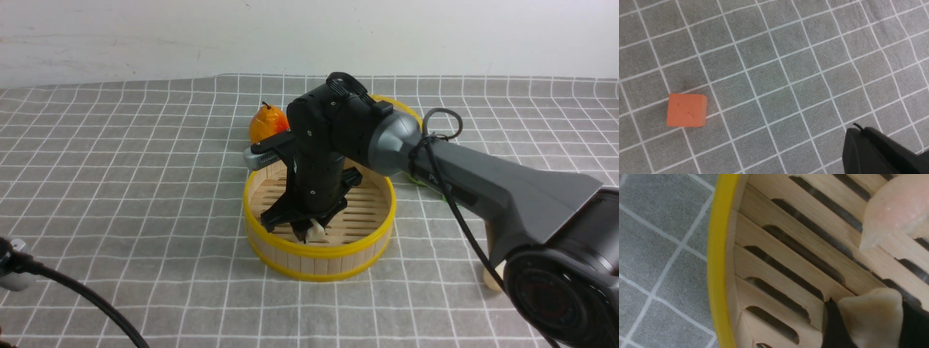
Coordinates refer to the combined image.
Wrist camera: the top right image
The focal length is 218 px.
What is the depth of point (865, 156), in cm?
9.0
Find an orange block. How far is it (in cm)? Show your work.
Position in the image: (686, 110)
Edge pixels: (686, 126), (687, 93)
Span in the image = √((687 − 686)² + (126 − 93)²) = 33 px
True span ≈ 3.5 cm
Distance = focal length × true span / span in the image = 218 × 3.5 / 33 = 23.1 cm
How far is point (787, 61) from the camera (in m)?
0.295
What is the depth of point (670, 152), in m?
0.257
